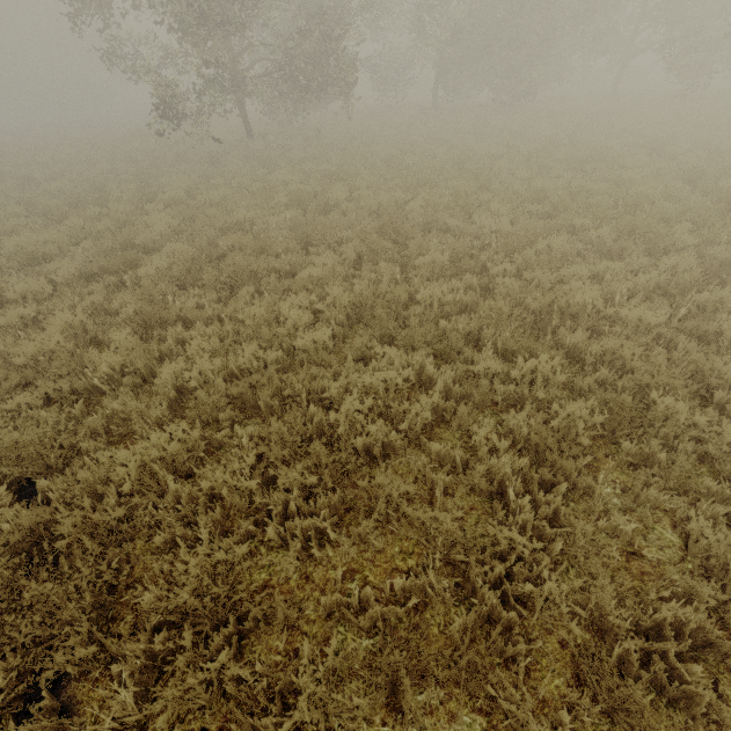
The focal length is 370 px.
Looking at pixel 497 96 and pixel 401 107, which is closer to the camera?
pixel 497 96

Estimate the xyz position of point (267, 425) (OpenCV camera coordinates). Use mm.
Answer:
(-1152, 703, 4336)

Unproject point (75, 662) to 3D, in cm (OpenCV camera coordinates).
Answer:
(-212, 217, 272)

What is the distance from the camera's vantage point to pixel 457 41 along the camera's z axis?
20720 mm

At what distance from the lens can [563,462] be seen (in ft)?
11.0

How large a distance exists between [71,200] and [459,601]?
15513 mm

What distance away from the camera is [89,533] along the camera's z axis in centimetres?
340

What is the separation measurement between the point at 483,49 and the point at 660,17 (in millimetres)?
11540

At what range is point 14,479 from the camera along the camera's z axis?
398 centimetres

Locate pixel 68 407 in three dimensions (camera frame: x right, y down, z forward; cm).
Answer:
(-365, 51, 458)

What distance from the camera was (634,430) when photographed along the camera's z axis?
380cm

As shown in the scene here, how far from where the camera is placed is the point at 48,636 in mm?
2754

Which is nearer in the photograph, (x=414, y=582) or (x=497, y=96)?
(x=414, y=582)

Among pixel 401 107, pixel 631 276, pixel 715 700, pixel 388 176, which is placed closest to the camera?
pixel 715 700

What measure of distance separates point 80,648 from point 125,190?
14.8m

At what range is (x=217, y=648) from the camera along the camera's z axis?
2.62 m

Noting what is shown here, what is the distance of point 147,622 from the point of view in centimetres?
299

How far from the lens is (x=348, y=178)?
11924 mm

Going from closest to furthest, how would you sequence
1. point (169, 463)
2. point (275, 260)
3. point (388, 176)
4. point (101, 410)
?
point (169, 463)
point (101, 410)
point (275, 260)
point (388, 176)

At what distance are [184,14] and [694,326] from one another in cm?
1794

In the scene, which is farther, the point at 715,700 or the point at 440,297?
the point at 440,297
